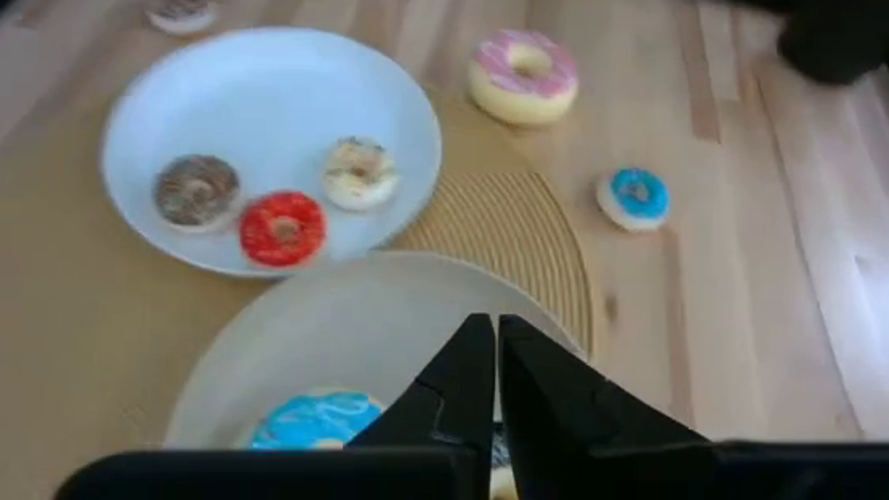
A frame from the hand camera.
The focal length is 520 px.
the on-screen vertical direction for getting the red mini donut at column 282, row 218 to the pink donut at column 545, row 85 is up
In the image, the red mini donut at column 282, row 218 is, relative to the pink donut at column 545, row 85, on the left.
Horizontal move in the image needed to bring the red mini donut at column 282, row 218 to the blue-iced donut at column 635, row 201: right.
Toward the blue-iced donut at column 635, row 201, the pink donut at column 545, row 85 must move in the image in this vertical direction: down.
